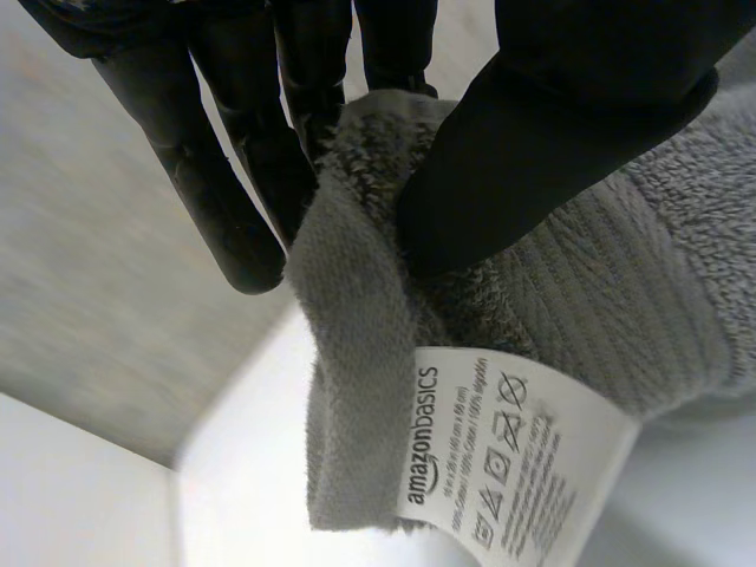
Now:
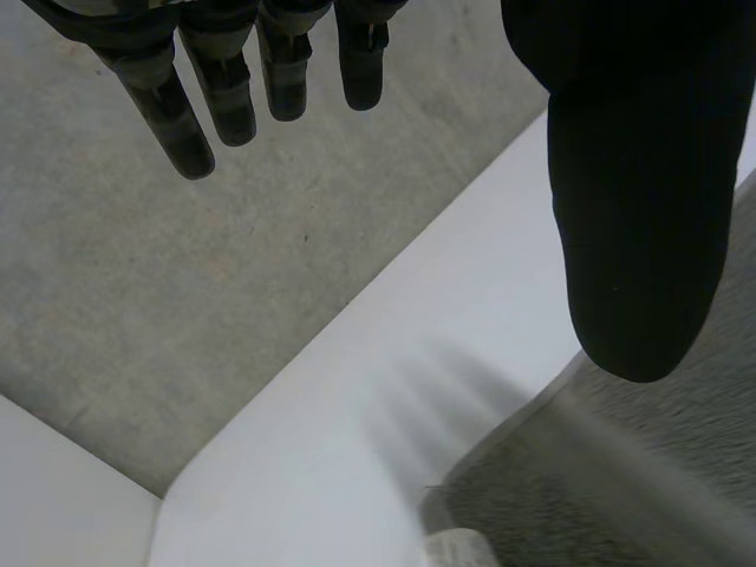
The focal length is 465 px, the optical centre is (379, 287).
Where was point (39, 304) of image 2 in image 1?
[33, 310]
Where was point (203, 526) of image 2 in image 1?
[222, 482]
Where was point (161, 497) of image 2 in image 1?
[169, 467]
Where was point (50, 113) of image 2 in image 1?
[20, 130]
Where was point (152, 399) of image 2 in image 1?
[151, 384]
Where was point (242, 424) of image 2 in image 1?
[236, 395]
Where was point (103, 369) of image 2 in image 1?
[101, 362]
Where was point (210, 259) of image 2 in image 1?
[190, 252]
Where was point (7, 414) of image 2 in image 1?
[22, 412]
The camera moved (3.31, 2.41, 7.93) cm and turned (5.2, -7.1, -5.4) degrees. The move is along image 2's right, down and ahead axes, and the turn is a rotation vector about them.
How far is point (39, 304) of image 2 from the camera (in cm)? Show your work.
Same point in image 1: (33, 310)
Lens distortion: small
Corrected for the turn = (33, 310) rotated by (-5.2, 7.1, 5.4) degrees = (111, 321)
Disparity in x = 111 - 39 = 72 px
Pixels from centre = 111 - 379 = -268 px
Depth = (focal length * move right - pixels from centre * move ahead) / disparity = (465 * 3.31 - (-268) * 7.93) / 72 = (1539.15 - (-2125.24)) / 72 = 3664.39 / 72 = 50.9 cm
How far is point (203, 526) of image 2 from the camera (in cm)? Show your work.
Same point in image 1: (222, 482)
Lens distortion: small
Corrected for the turn = (222, 482) rotated by (-5.2, 7.1, 5.4) degrees = (259, 512)
Disparity in x = 259 - 203 = 56 px
Pixels from centre = 259 - 379 = -120 px
Depth = (focal length * move right - pixels from centre * move ahead) / disparity = (465 * 3.31 - (-120) * 7.93) / 56 = (1539.15 - (-951.6)) / 56 = 2490.75 / 56 = 44.5 cm
